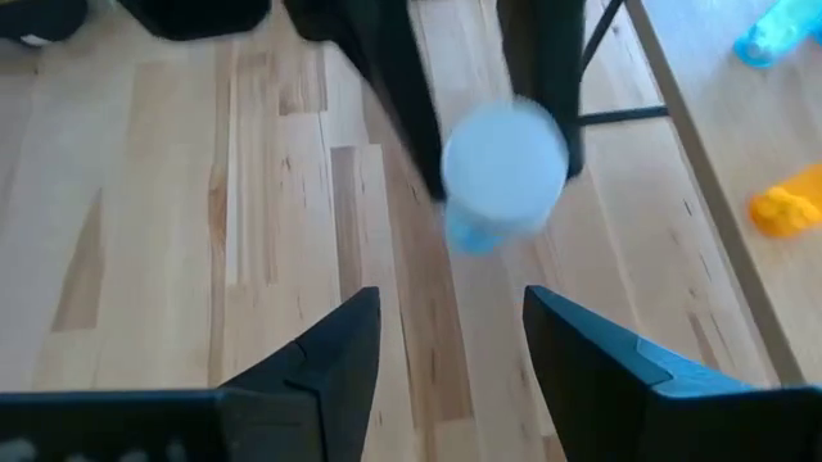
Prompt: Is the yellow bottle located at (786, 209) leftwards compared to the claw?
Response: No.

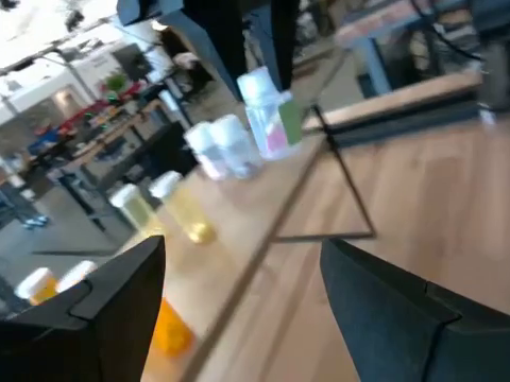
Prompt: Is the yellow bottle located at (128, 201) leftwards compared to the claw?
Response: Yes.

